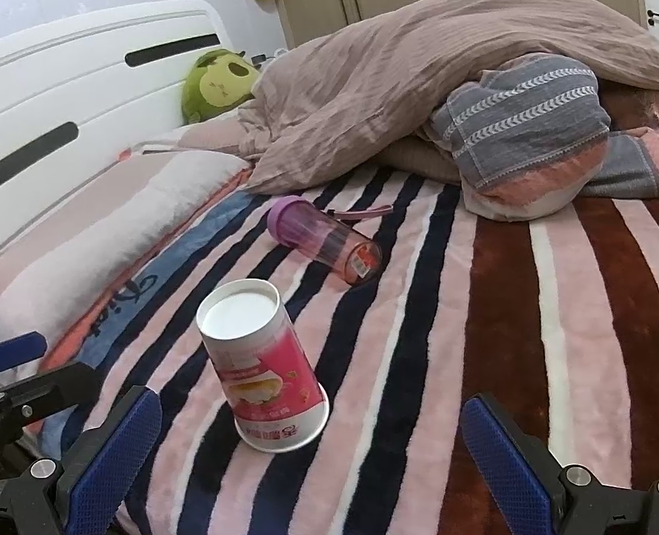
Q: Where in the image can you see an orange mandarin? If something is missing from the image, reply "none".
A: none
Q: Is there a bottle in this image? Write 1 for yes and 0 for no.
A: 1
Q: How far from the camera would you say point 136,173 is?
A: 73.4 cm from the camera.
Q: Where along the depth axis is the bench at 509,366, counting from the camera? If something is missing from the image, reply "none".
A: none
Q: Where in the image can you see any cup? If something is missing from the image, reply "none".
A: 263,371
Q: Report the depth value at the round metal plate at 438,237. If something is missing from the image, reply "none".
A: none
